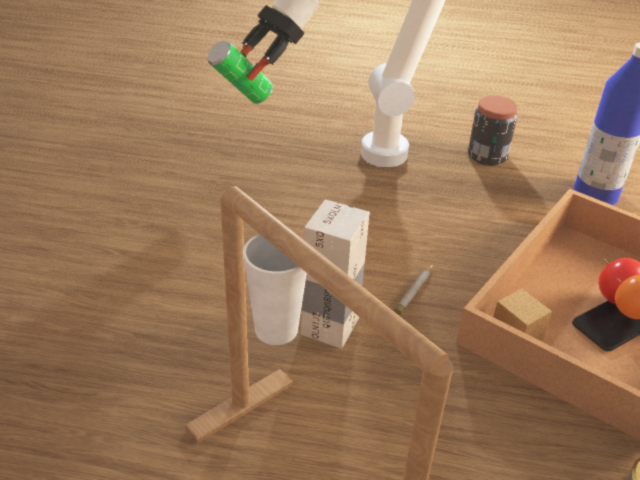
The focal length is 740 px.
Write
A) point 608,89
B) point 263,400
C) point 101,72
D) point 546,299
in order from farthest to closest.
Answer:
point 101,72 → point 608,89 → point 546,299 → point 263,400

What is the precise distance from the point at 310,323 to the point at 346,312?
0.218 ft

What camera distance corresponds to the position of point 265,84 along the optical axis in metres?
1.39

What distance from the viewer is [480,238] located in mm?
1351

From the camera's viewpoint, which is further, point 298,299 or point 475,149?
point 475,149

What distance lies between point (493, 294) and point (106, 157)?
2.705 ft

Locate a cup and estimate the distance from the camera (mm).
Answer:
[273, 291], 746 mm

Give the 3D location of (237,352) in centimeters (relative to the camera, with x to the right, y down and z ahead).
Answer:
(-10.5, 14.4, 95.0)

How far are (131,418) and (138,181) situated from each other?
57.1cm

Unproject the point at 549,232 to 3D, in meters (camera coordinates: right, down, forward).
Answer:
(0.406, -0.013, 1.316)

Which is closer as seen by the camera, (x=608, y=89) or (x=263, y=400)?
(x=263, y=400)

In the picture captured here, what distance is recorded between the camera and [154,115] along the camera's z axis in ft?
5.41

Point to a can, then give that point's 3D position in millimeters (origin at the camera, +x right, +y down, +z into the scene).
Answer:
[239, 71], at (-145, -304, 1342)

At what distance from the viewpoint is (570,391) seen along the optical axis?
1.05 metres

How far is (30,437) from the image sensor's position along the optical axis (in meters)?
0.99

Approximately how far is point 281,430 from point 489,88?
1116mm

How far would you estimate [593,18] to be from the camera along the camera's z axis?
2.17m

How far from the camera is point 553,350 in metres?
1.04

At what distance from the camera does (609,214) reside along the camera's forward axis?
4.323ft
